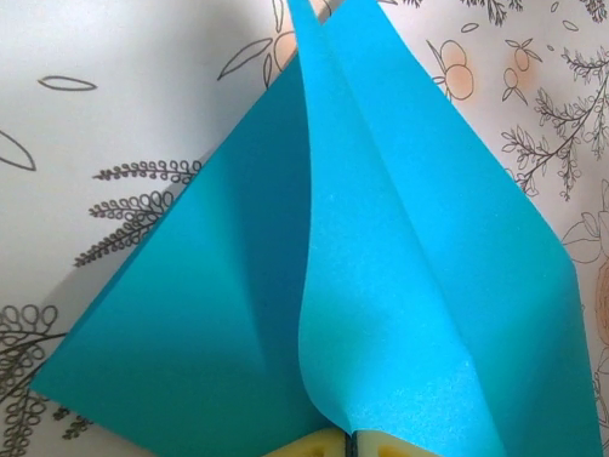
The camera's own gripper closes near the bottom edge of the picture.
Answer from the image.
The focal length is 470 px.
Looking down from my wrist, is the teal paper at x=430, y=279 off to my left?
no
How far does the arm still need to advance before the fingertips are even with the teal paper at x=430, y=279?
To be level with the teal paper at x=430, y=279, the gripper must still advance 2.5 centimetres.
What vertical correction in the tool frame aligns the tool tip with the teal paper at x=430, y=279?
In the end effector frame, the vertical misalignment between the approach axis and the teal paper at x=430, y=279 is 2.7 centimetres up.
